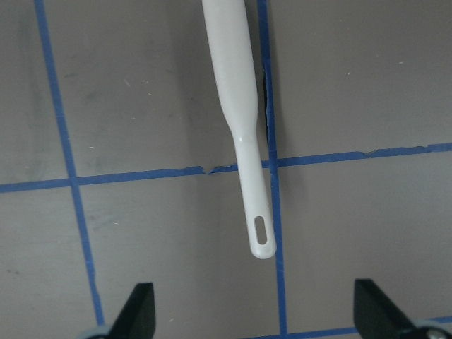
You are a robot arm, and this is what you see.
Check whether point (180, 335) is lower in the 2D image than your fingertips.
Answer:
Yes
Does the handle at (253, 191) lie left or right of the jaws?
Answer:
Right
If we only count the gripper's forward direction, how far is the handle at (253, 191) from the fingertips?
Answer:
Approx. 16.0 cm
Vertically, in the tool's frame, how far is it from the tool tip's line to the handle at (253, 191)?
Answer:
2.1 cm up
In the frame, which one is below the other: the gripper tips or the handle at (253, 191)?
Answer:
The gripper tips
